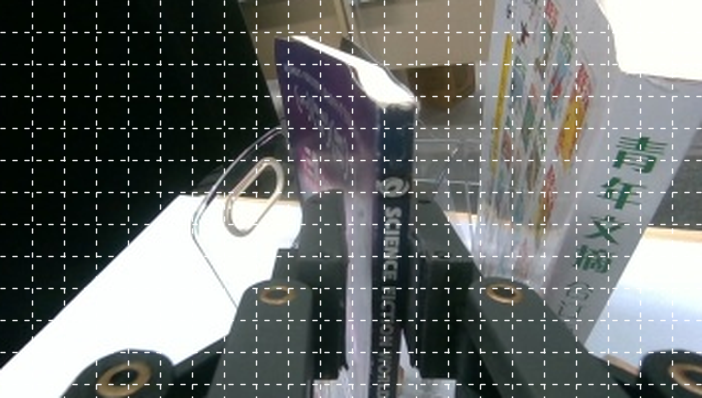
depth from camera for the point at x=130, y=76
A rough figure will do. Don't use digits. One hundred thirty-eight centimetres
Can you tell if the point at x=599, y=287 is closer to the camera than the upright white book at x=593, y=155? No
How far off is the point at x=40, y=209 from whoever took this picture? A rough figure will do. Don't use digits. One hundred seventeen centimetres
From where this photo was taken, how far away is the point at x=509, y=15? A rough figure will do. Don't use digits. Twenty-three centimetres
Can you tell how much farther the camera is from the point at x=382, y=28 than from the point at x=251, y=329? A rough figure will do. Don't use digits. One hundred fifty-one centimetres
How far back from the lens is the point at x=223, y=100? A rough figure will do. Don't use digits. One hundred fifty-five centimetres
